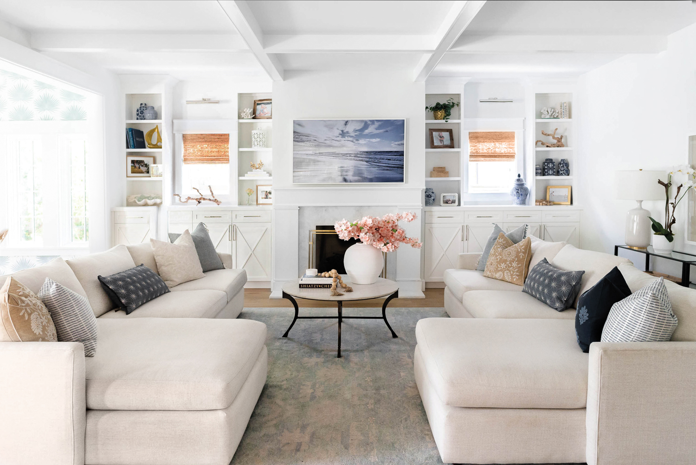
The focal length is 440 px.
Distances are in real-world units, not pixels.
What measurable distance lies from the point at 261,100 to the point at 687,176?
4.48 m

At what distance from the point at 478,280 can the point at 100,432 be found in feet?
9.37

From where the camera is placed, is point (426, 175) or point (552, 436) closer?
point (552, 436)

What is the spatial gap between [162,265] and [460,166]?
12.1 feet

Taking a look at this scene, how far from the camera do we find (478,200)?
5.73 m

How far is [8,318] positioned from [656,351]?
255cm

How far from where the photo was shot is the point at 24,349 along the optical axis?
172cm

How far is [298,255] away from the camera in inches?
204

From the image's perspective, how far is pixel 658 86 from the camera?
3977mm

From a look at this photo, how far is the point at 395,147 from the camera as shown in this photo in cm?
513

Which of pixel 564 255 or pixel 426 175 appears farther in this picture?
pixel 426 175

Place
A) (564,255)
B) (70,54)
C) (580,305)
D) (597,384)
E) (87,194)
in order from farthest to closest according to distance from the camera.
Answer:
(87,194) > (70,54) > (564,255) > (580,305) > (597,384)

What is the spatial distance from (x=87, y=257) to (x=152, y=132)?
3114 millimetres

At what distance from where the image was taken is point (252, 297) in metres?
4.99

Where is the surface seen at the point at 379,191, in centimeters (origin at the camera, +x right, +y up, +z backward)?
(37, 48, -516)

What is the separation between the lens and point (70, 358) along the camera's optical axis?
171 centimetres

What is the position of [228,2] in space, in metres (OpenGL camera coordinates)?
(-0.77, 1.49, -2.88)

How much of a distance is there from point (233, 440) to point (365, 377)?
1.12 meters

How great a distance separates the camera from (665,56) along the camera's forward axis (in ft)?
12.8

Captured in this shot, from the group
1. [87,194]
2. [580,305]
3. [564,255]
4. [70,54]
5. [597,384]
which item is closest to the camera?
[597,384]

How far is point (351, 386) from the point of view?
2668 mm

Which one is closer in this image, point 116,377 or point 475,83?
point 116,377

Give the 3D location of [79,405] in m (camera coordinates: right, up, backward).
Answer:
(-1.05, -0.68, -1.74)
